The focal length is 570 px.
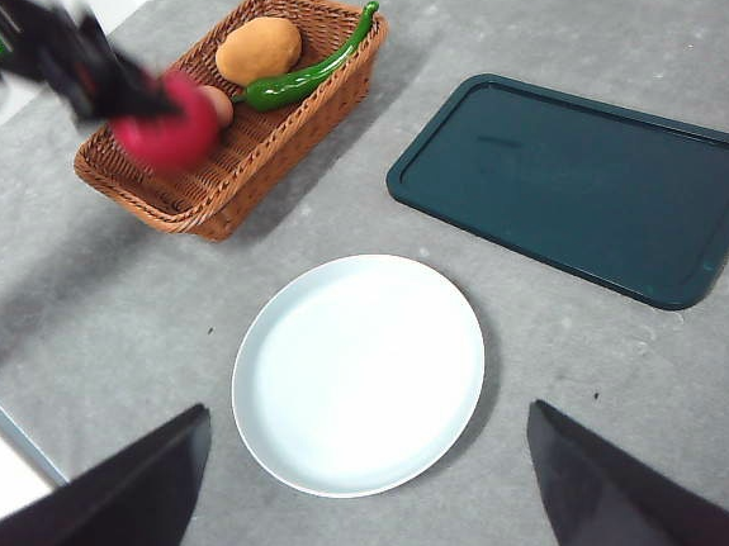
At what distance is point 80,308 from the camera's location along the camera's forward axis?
0.532 meters

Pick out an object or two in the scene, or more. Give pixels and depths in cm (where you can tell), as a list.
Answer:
- orange-yellow oval fruit (258, 51): 58.0 cm
- green pepper (312, 67): 56.1 cm
- basket (237, 158)

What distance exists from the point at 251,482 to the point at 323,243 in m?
0.204

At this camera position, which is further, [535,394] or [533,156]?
[533,156]

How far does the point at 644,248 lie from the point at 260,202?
33.3cm

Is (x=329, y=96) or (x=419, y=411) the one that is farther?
(x=329, y=96)

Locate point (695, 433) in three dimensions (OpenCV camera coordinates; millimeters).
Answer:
(197, 96, 340)

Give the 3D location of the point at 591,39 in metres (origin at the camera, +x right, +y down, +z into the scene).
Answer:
(0.216, -0.222, 0.550)

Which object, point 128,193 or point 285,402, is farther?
point 128,193

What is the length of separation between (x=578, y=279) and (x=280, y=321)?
22.9 cm

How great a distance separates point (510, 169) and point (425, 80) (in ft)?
0.513

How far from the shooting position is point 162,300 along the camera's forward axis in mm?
511

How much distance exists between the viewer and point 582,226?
1.424ft

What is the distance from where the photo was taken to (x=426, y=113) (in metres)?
0.555

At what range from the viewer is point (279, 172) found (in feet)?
1.779

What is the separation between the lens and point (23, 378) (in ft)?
1.652

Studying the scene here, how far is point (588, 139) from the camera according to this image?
0.479 metres

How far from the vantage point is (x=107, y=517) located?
8.2 centimetres
